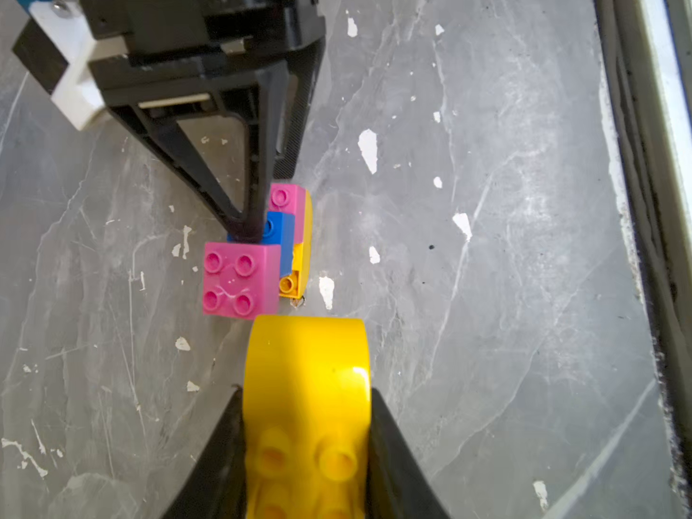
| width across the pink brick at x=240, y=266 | 0.038 m |
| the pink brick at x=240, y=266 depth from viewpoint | 0.154 m |
